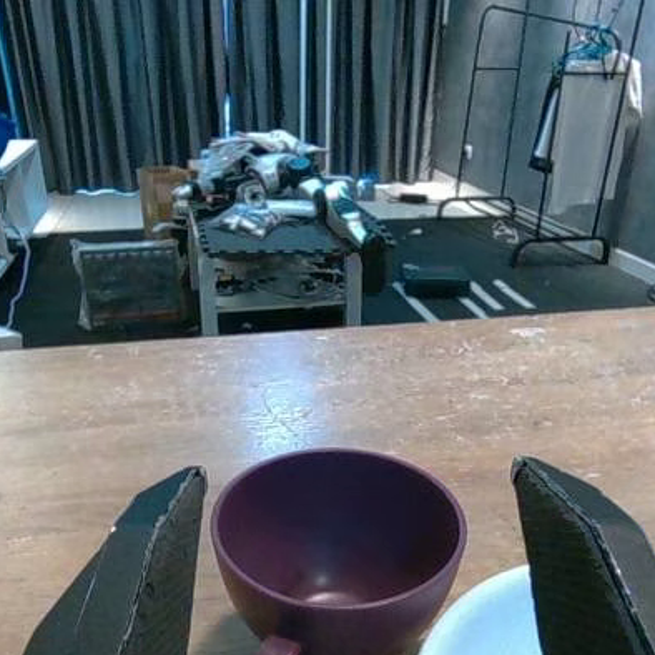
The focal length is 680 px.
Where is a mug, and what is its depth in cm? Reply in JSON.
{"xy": [336, 557], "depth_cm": 30.9}
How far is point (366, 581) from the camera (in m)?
0.302
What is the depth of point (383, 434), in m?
0.448
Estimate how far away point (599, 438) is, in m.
0.444
